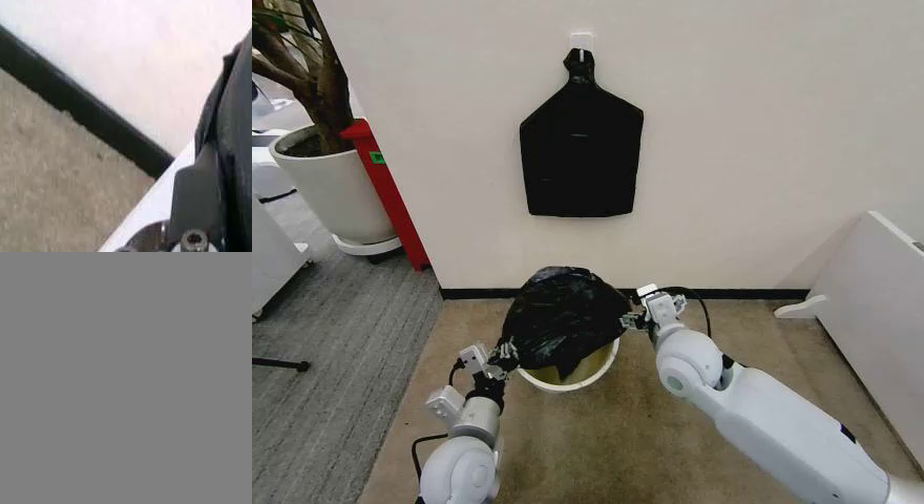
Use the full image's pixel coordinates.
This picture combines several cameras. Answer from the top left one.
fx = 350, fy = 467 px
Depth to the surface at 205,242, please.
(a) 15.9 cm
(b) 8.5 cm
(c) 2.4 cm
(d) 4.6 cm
b
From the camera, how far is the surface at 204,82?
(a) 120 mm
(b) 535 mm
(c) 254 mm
b
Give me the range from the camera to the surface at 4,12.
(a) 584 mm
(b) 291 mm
a
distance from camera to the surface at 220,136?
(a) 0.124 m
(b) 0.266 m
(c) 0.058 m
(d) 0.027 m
a
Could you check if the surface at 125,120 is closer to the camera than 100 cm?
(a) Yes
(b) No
a
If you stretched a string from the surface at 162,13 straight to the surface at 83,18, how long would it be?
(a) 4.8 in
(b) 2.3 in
a
